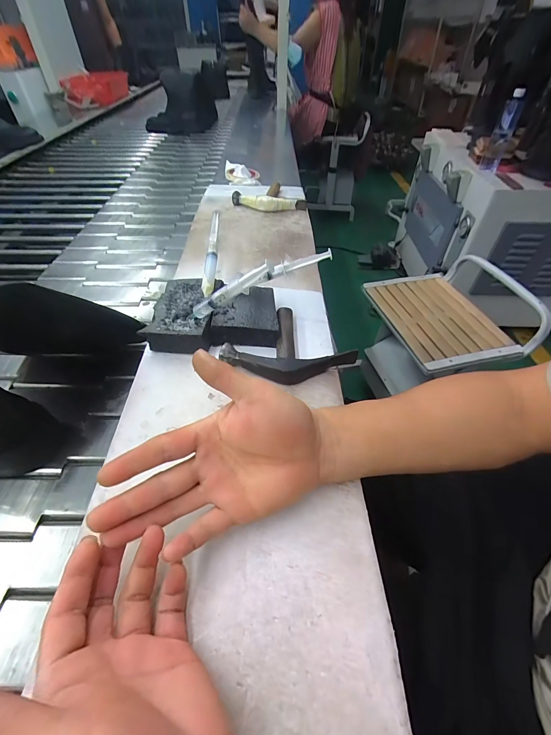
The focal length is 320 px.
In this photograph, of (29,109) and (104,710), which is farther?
(29,109)

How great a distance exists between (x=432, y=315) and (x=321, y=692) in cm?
89.2

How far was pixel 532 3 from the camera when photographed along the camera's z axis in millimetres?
1081

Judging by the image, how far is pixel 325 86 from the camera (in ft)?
6.680

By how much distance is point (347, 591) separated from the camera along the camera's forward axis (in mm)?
255

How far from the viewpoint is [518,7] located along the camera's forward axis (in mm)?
1043

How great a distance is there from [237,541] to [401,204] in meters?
2.705

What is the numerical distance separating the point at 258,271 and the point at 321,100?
2.246 m

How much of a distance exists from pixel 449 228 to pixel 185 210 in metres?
1.095

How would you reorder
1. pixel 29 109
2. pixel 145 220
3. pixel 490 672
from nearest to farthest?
pixel 490 672 → pixel 145 220 → pixel 29 109

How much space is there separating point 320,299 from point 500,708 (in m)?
0.530

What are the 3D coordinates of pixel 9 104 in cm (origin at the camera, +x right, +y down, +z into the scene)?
(-126.7, -125.2, 154.1)

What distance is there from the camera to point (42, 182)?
42.22 inches

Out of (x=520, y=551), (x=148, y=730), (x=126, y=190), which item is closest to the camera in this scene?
(x=148, y=730)

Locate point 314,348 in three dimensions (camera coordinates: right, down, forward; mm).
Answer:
(53, -26, 438)

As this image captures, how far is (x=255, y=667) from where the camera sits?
224 millimetres

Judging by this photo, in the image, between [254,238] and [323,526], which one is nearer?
[323,526]

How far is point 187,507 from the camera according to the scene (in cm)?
25.4

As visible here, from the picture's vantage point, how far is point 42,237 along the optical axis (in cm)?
76.5

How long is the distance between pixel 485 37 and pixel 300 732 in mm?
1689

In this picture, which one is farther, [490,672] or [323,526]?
[490,672]

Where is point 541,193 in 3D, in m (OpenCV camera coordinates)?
(0.926, -0.605, 1.128)

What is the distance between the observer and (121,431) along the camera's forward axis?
1.138 ft
